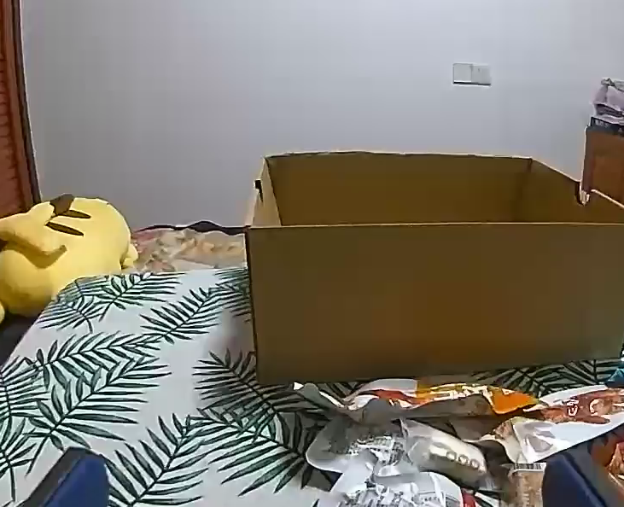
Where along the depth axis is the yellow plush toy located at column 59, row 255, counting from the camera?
Approx. 37.5 inches.
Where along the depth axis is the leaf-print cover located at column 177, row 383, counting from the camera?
Approx. 14.8 inches.
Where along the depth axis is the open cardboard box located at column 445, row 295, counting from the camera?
Approx. 13.8 inches.
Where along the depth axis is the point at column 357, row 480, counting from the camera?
Approx. 10.4 inches.
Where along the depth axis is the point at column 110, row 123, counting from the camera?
Approx. 80.4 inches.
